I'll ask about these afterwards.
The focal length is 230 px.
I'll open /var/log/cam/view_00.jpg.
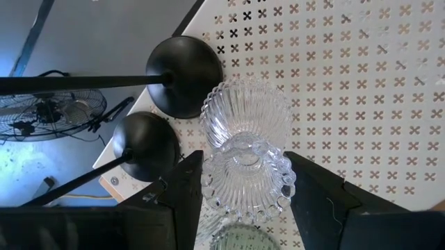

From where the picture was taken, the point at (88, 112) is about 47.3 in away.
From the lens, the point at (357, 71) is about 6.1 in away.
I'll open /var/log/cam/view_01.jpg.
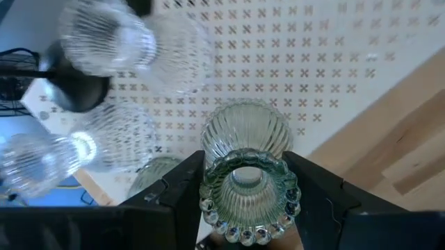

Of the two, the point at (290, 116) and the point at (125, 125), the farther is the point at (125, 125).
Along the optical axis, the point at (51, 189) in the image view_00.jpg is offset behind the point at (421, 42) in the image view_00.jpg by 64.5 in.
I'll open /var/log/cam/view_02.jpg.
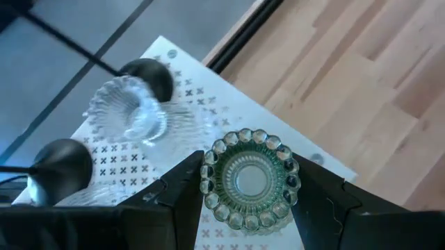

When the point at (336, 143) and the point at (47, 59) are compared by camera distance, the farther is the point at (47, 59).
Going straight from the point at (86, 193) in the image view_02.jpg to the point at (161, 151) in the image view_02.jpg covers 3.4 in.
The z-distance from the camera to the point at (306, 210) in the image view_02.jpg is 3.2 in.
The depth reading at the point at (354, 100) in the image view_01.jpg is 6.6 in.
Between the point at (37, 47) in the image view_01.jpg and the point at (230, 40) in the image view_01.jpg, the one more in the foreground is the point at (230, 40) in the image view_01.jpg.
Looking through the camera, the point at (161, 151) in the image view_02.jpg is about 8.2 in away.
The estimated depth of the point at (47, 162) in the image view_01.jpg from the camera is 5.2 in.
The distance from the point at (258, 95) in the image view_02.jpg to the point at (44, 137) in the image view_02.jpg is 71.1 in.
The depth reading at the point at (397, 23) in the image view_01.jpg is 6.0 in.
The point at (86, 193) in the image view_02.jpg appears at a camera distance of 8.4 in.
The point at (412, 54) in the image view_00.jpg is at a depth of 5.7 in.
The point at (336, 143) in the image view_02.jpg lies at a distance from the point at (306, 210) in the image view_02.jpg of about 10.7 in.
